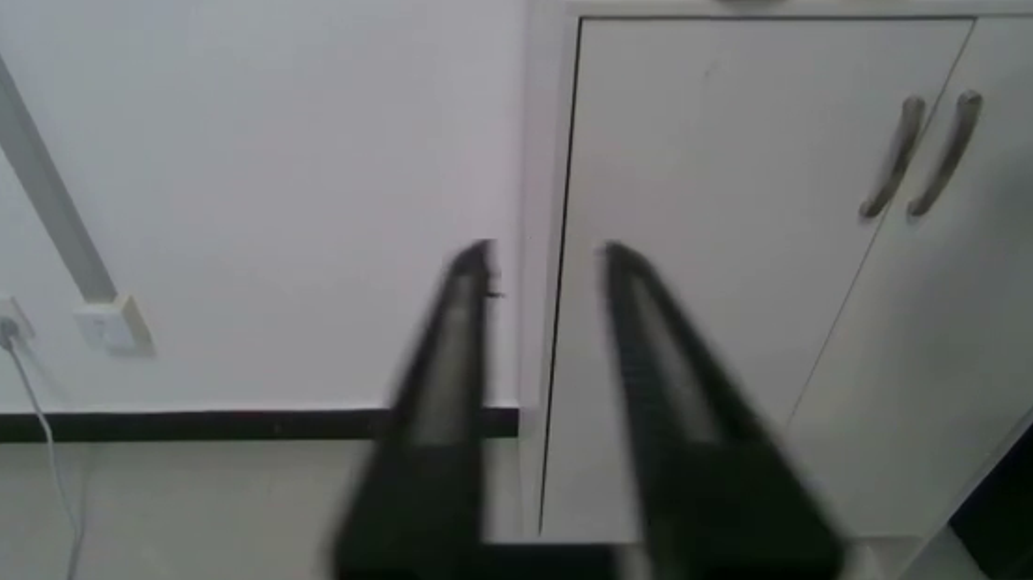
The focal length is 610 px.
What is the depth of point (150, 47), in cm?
69.2
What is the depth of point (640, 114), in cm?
43.9
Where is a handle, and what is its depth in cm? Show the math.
Location: (871, 207)
Edges: (871, 217), (920, 98)
Apparent size = √((920 - 871)² + (217 - 98)²) = 129 px
Actual size ≈ 9.9 cm
Distance from the camera = focal length · actual size / apparent size = 610 · 9.9 / 129 = 46.8 cm
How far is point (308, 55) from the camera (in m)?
0.706
